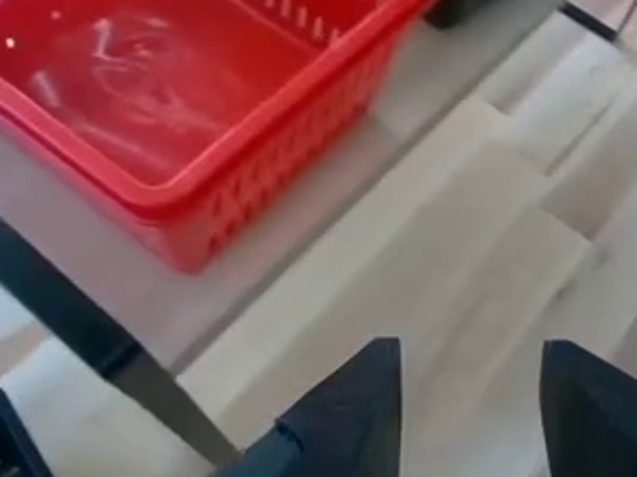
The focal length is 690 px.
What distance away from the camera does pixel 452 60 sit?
26.0 centimetres

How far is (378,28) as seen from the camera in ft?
0.582

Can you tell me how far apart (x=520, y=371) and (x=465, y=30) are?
18.2cm

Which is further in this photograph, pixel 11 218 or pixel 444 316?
pixel 444 316

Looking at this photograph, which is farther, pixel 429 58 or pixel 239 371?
pixel 239 371

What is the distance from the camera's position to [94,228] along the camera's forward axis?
0.712 ft

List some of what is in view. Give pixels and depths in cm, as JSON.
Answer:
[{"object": "red basket", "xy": [86, 35], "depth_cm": 25.3}, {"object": "shelf", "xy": [54, 205], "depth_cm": 22.1}]

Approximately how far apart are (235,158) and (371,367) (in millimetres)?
79

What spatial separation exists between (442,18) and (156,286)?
0.146m

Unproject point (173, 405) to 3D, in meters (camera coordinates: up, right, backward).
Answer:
(-0.050, -0.043, -0.215)

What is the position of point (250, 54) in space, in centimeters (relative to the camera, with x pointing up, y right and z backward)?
(6.4, -2.3, -24.8)

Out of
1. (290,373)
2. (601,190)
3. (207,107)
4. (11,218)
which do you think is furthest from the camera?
(601,190)

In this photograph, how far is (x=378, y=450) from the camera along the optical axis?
73 millimetres

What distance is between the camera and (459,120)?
438 millimetres

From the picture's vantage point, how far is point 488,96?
0.450 m

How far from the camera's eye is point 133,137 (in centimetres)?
23.3

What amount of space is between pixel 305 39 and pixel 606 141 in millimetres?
268

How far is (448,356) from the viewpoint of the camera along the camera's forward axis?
14.06 inches
